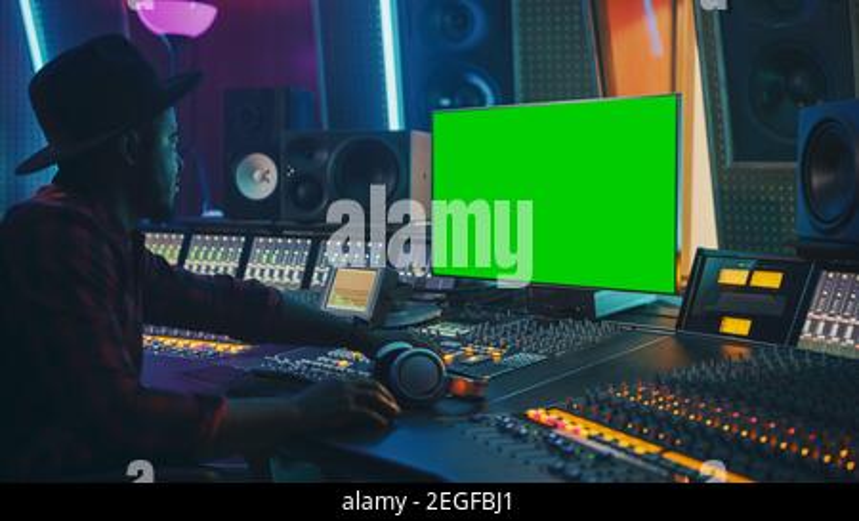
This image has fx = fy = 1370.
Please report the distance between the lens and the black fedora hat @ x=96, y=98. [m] 2.36
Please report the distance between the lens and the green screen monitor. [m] 2.99
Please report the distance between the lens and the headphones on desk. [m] 2.36
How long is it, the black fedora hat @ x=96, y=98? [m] 0.36
